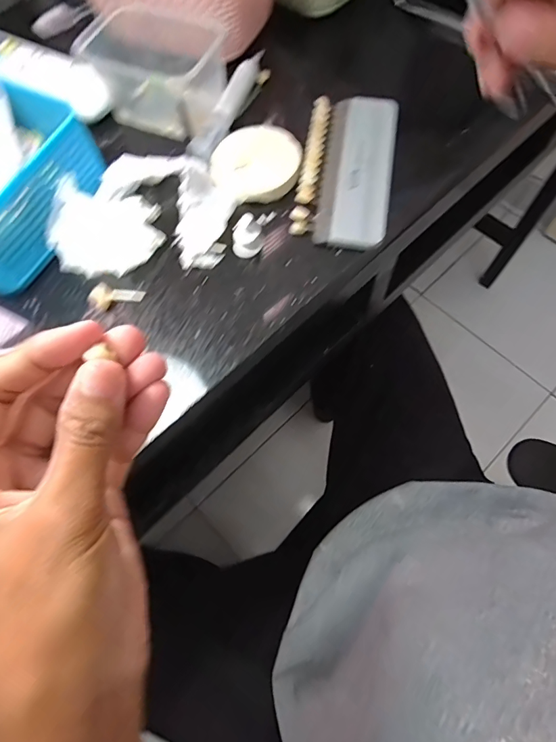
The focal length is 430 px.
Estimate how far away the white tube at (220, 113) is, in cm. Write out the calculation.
Edges: (263, 51), (195, 158)
True size ≈ 10.6 cm
Apparent size = √((263 - 195)² + (158 - 51)²) = 127 px
Depth = focal length × true size / apparent size = 430 × 10.6 / 127 = 35.9 cm
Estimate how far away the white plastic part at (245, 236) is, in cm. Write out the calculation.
Edges: (247, 212), (247, 259)
True size ≈ 3.3 cm
Apparent size = 259 - 212 = 47 px
Depth = focal length × true size / apparent size = 430 × 3.3 / 47 = 30.2 cm
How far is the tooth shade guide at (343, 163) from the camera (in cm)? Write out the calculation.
Edges: (351, 97), (334, 247)
True size ≈ 11.8 cm
Apparent size = √((351 - 334)² + (247 - 97)²) = 151 px
Depth = focal length × true size / apparent size = 430 × 11.8 / 151 = 33.6 cm
